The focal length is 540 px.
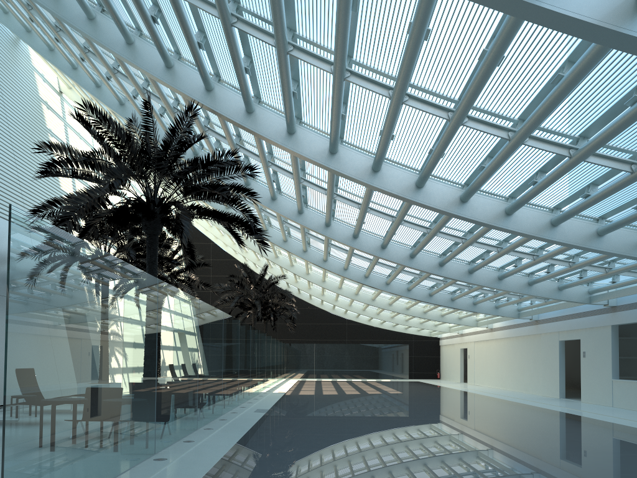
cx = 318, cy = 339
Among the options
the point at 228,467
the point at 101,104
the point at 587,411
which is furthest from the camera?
the point at 101,104

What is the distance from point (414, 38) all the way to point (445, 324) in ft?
97.9

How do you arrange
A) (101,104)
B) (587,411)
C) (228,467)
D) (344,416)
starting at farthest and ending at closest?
(101,104) > (587,411) > (344,416) > (228,467)

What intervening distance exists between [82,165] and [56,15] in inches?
146

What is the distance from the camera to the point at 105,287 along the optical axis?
20.3 feet

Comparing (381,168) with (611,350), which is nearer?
(381,168)

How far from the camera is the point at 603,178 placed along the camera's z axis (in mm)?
9334

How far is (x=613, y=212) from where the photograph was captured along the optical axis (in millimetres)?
10746

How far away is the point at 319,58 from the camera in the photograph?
8.24m

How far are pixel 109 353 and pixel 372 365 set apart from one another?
1374 inches

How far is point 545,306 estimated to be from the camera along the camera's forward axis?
2244 centimetres

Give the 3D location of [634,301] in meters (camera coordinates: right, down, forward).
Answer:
(9.40, -1.14, 16.11)

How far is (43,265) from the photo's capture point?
478 centimetres

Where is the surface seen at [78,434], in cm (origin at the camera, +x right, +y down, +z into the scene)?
(-244, 96, 552)

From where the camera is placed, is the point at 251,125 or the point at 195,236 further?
the point at 195,236

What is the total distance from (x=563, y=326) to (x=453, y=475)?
52.0 feet

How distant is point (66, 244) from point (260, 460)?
164 inches

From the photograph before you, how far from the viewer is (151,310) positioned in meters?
7.89

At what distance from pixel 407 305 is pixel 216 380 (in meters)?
17.7

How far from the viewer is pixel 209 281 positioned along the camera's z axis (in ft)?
138

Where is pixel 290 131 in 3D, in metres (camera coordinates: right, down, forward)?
(-0.56, -4.24, 11.04)

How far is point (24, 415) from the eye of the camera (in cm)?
450

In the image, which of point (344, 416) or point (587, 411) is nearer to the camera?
point (344, 416)
